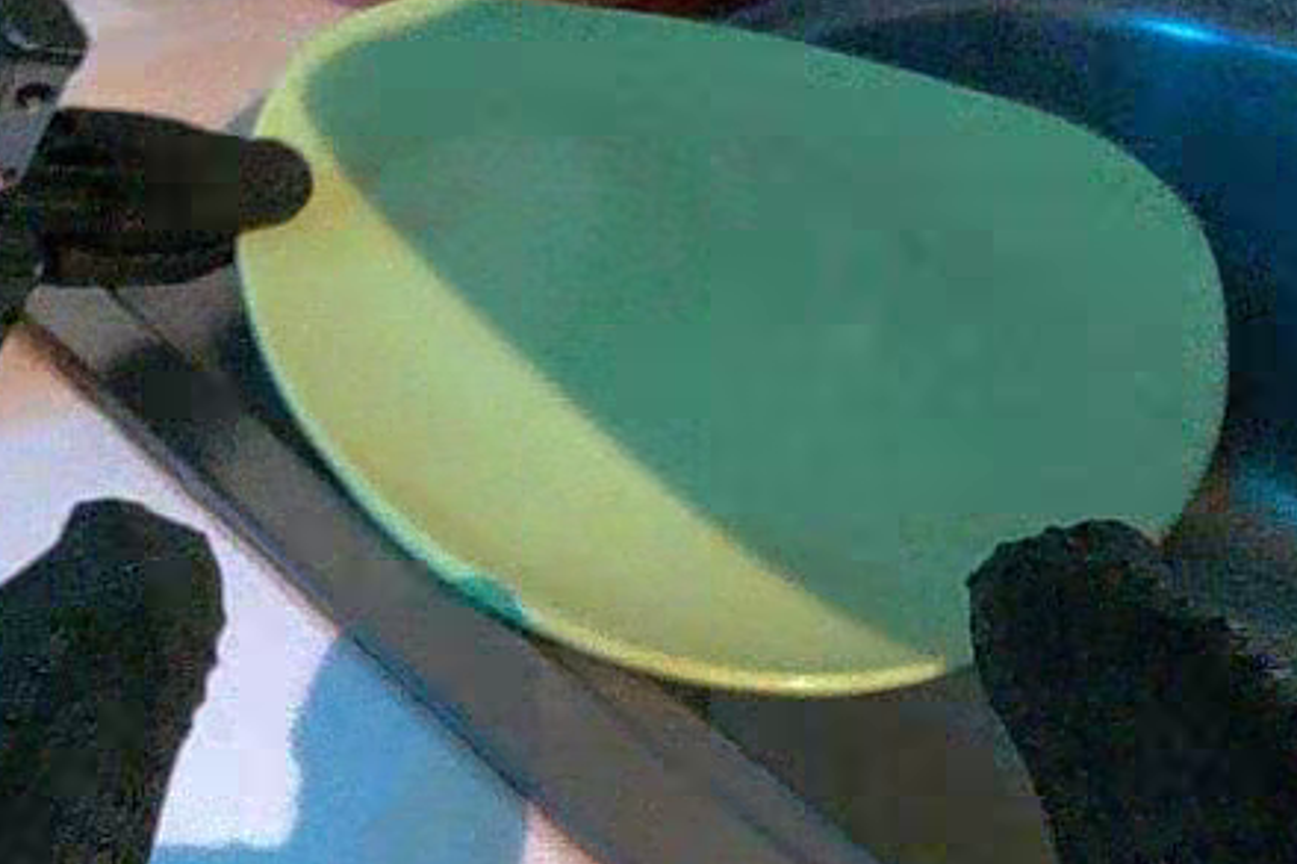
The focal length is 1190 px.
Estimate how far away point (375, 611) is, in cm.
19.5
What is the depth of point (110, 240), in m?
0.237
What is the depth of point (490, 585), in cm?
19.7
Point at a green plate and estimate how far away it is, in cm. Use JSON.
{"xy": [694, 334], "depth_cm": 24.8}
